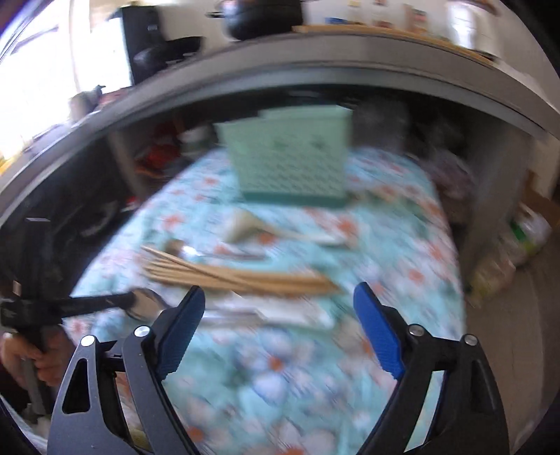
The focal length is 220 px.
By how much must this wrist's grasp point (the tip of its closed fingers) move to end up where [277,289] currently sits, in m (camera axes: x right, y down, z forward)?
(-0.001, 0.025, 0.093)

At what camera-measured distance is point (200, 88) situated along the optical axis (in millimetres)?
458

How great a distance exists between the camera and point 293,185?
1.068ft

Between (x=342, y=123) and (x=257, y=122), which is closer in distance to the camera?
(x=342, y=123)

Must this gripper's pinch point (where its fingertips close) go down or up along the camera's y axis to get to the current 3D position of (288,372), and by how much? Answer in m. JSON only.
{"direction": "down", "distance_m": 0.089}

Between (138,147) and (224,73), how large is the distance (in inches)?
27.18

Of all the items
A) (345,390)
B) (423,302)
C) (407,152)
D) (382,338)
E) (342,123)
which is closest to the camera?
(382,338)

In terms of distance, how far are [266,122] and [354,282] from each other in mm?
236

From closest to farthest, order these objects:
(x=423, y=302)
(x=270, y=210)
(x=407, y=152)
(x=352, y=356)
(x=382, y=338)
(x=382, y=338) < (x=352, y=356) < (x=423, y=302) < (x=270, y=210) < (x=407, y=152)

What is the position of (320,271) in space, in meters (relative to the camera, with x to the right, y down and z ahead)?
(0.049, 0.045, 0.237)

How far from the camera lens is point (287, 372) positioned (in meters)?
0.163

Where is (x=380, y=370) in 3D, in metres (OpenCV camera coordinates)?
(0.096, 0.129, 0.153)

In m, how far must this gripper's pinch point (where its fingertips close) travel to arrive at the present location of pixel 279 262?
0.125

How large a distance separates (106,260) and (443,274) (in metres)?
0.527

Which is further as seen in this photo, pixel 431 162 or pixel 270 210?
pixel 431 162

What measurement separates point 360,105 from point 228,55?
0.411 metres

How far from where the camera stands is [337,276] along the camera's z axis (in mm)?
231

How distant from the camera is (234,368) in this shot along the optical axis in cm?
16.8

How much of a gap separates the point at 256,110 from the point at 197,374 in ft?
3.325

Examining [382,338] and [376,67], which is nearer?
[382,338]

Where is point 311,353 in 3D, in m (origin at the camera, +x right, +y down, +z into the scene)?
(0.031, 0.111, 0.173)

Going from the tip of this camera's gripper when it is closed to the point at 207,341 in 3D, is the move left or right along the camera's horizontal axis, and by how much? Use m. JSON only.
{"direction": "left", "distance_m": 0.072}

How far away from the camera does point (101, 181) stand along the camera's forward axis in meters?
1.152

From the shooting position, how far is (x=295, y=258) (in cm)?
25.5

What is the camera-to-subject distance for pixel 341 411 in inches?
5.08

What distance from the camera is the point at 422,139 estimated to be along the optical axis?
56.7cm

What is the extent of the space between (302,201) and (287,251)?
3.99 inches
